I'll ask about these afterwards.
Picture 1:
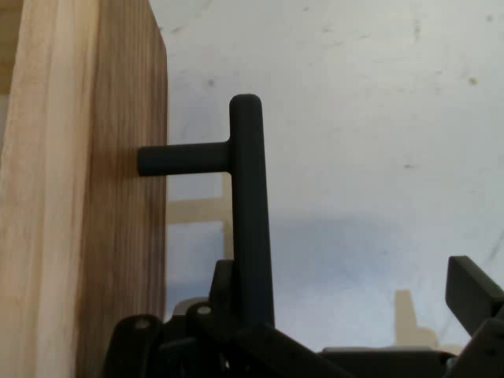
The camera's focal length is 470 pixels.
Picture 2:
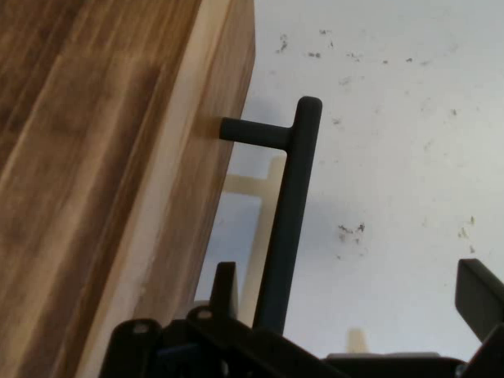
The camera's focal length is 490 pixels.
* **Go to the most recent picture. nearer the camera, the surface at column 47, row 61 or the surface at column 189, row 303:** The surface at column 47, row 61.
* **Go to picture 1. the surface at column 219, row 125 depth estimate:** 11.1 inches.
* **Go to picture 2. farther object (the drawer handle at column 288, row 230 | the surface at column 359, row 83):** The surface at column 359, row 83.
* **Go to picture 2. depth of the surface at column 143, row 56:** 8.6 inches.
